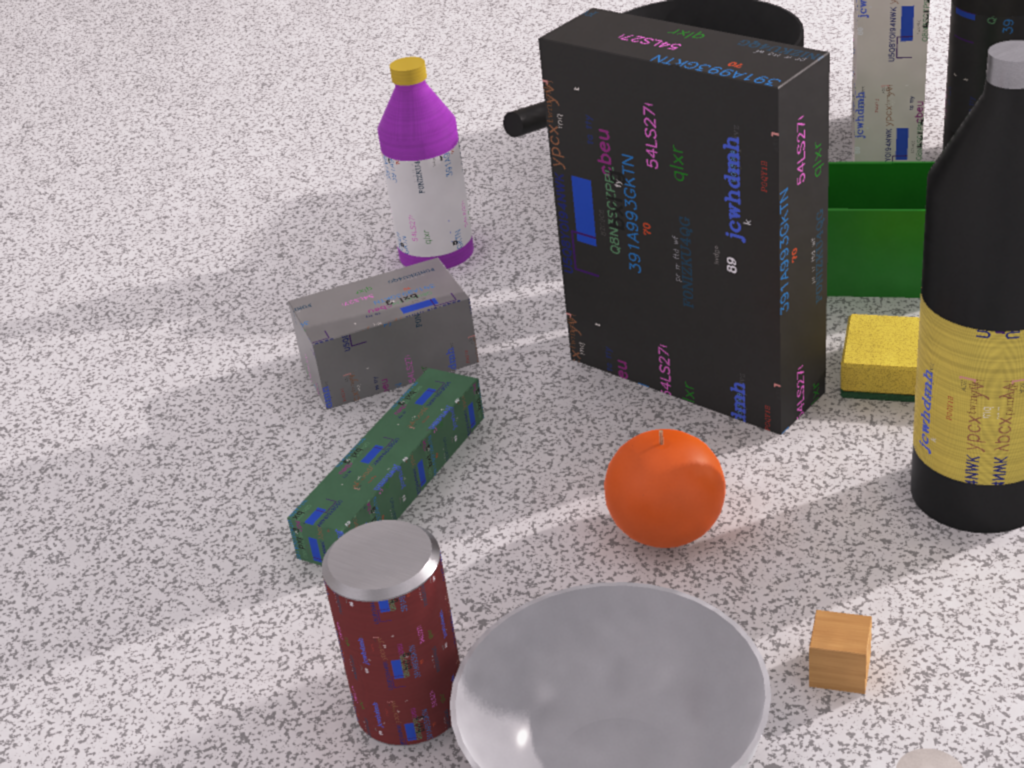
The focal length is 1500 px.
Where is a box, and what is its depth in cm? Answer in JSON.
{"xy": [389, 462], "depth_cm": 103.4}
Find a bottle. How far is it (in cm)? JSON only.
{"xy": [424, 170], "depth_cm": 126.7}
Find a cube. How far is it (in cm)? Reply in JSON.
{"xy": [840, 651], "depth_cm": 85.0}
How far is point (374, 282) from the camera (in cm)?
119.4
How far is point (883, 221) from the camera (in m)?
1.17
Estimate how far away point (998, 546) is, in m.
0.95
